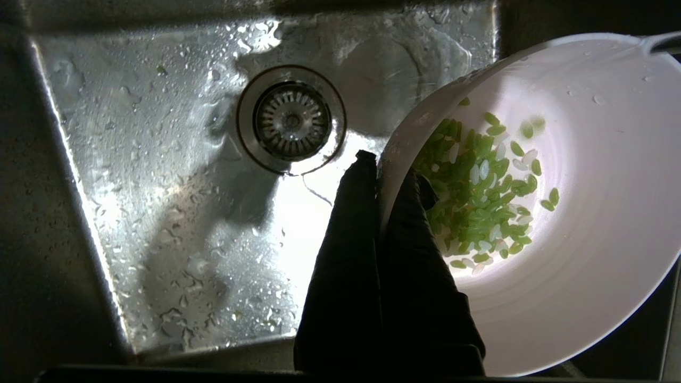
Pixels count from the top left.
As for the spot at (293, 66) and the spot at (647, 322), the farther away is the spot at (293, 66).
For the spot at (91, 257) versus the spot at (111, 39), the deeper object is the spot at (91, 257).
The spot at (133, 122) sits 35.5cm from the camera.
The distance between the lens and the spot at (161, 227) is 39.0cm.
The camera is separated from the spot at (153, 62) by 34.0cm.
